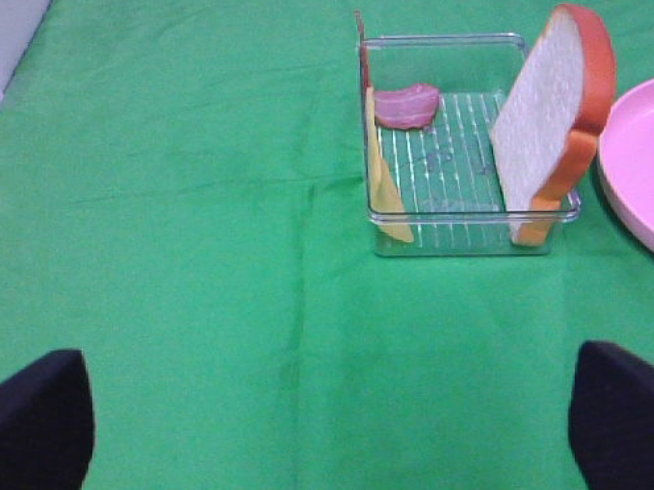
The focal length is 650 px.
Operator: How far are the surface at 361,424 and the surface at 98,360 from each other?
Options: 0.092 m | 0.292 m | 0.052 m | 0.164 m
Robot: 0.164 m
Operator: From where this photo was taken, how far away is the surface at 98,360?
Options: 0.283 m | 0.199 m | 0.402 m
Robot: 0.402 m
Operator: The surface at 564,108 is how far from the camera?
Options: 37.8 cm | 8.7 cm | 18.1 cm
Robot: 37.8 cm
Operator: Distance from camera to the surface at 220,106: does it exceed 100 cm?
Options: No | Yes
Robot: No
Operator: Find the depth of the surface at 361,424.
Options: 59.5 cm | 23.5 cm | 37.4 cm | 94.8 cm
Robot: 37.4 cm
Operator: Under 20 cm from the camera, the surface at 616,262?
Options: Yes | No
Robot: No
